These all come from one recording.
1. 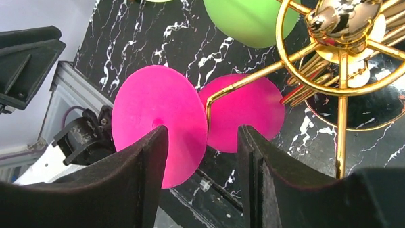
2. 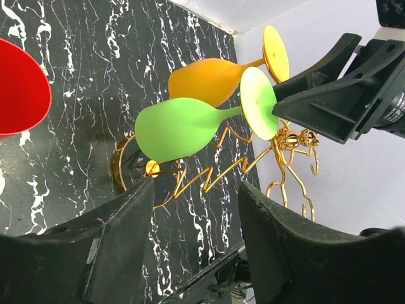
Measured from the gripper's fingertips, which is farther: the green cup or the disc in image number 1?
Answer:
green cup
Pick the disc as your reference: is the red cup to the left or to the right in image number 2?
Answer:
left
